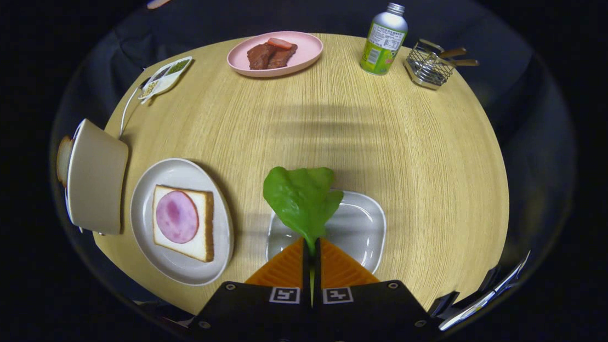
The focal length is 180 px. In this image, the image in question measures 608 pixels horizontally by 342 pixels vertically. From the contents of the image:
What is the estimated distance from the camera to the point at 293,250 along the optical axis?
0.12 metres

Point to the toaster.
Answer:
[97, 177]

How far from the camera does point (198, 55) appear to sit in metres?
0.37

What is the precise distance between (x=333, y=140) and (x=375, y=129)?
0.240 ft

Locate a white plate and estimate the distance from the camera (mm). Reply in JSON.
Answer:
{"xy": [176, 174], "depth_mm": 224}

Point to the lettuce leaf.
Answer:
(302,196)

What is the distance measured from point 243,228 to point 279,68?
312 mm

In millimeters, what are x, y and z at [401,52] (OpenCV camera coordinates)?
(267, -381, 337)

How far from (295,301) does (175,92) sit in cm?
48.4

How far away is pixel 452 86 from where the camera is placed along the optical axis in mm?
291

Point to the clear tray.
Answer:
(363, 232)

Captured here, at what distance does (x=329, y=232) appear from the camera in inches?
8.02

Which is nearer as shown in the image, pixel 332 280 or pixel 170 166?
pixel 332 280

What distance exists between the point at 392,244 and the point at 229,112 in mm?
344

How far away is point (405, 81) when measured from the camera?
0.956ft

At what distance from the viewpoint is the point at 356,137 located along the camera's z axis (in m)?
0.25

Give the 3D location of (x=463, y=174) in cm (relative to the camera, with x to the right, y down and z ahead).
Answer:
(28.0, 0.9, 22.4)

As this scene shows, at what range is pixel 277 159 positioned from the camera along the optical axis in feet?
0.80

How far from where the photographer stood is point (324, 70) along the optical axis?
30.4cm

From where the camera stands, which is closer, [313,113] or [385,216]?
[385,216]
